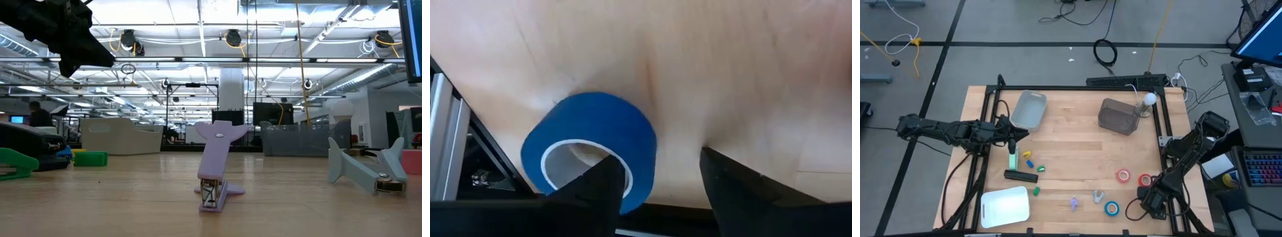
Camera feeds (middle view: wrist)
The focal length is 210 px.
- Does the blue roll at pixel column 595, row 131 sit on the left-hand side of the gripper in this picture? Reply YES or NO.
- YES.
